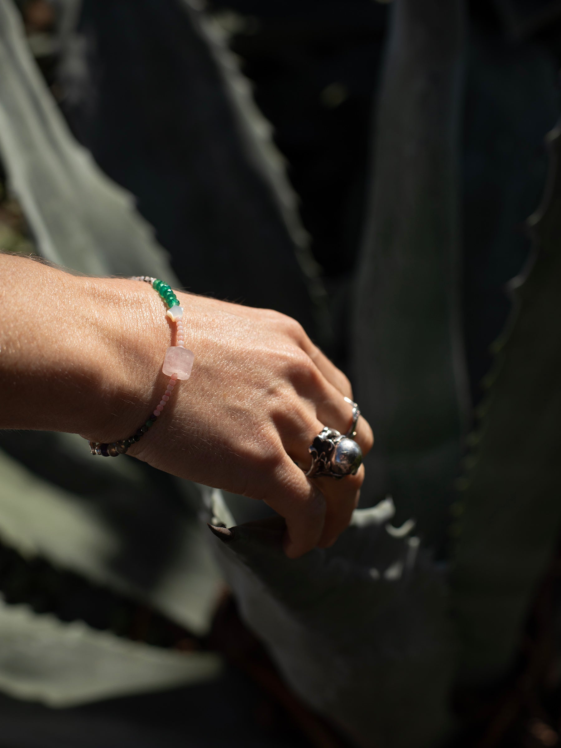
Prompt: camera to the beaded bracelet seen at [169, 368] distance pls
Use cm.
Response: 28.8 cm

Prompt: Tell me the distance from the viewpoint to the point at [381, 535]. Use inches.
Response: 13.9 in

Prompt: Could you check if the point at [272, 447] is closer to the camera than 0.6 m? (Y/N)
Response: Y

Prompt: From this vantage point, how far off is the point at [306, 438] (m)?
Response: 0.319 m

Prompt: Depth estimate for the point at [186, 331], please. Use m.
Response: 0.306 m

